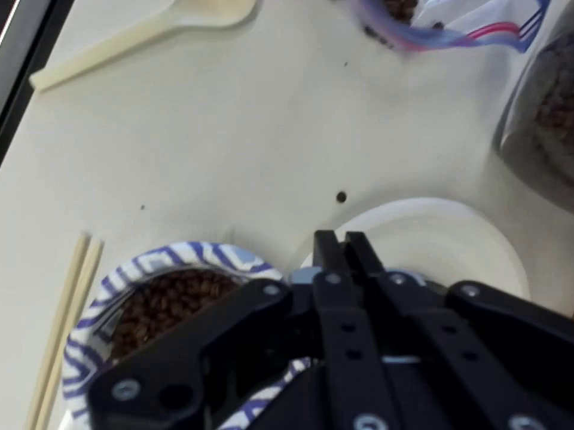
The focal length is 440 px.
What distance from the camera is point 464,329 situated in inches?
3.92

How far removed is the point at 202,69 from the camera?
0.914ft

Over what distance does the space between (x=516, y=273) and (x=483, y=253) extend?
34mm

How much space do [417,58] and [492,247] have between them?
153mm

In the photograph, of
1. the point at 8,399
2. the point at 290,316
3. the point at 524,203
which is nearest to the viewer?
the point at 290,316

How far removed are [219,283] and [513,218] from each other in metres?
0.25

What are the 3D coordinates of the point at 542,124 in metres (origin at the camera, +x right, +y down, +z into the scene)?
(0.165, -0.059, 0.298)

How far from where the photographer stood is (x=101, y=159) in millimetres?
267

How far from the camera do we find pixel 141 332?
0.27 metres

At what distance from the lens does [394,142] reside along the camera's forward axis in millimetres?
328

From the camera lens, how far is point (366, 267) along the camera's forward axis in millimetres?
140

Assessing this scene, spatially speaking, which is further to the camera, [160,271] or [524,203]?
[524,203]

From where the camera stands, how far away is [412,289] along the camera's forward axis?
0.410ft

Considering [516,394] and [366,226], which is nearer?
[516,394]

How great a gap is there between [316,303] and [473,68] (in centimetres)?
29.4

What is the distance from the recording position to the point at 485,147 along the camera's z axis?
35.4 centimetres

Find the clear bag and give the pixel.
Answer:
[449,38]

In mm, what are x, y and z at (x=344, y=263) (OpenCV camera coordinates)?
(18, 16, 141)
